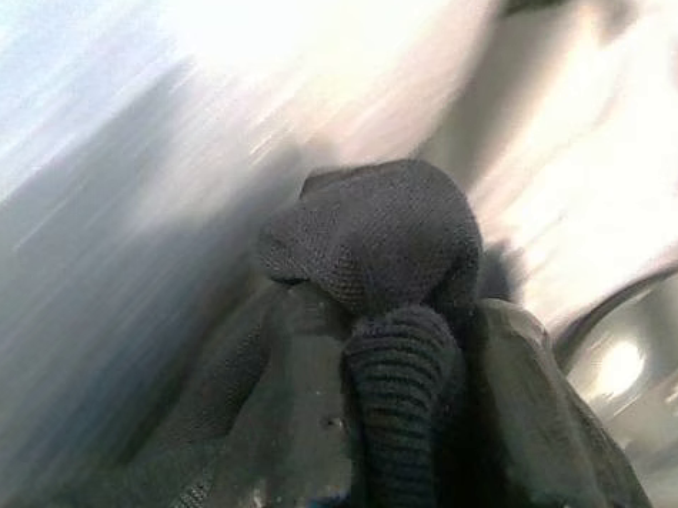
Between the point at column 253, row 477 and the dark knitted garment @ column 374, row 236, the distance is 38 mm.
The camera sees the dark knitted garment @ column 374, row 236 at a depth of 85 mm.
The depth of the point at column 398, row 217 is 86 mm.
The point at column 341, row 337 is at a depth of 78 mm.
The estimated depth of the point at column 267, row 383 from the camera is 72 mm.
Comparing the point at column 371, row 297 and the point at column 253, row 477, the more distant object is the point at column 371, row 297.
